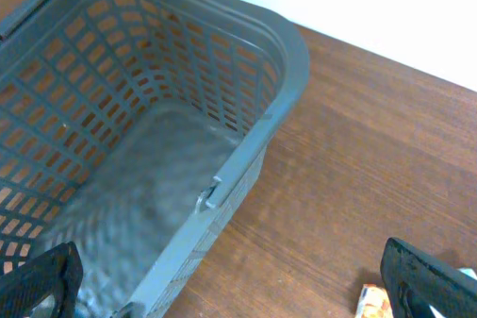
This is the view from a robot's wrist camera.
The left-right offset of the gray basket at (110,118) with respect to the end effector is 19 cm left.
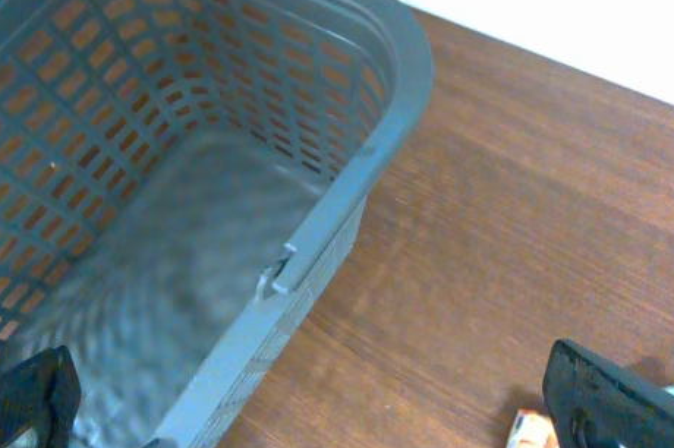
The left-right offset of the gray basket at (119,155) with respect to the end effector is 20 cm left.
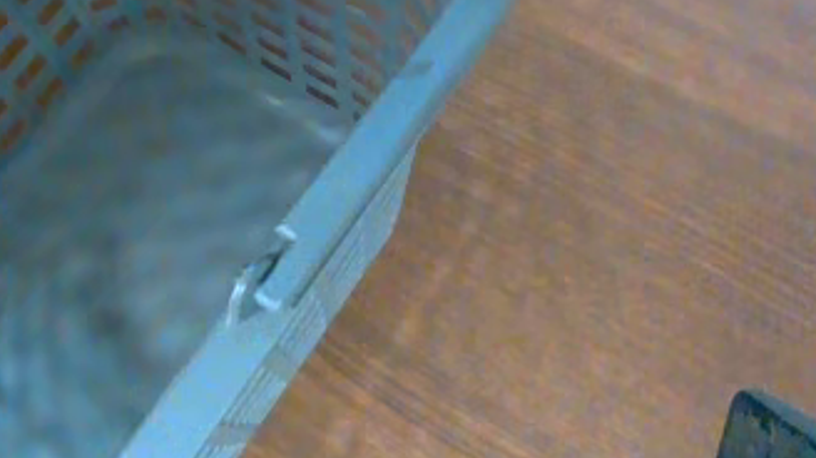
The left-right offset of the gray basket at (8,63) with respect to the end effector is 19 cm left.
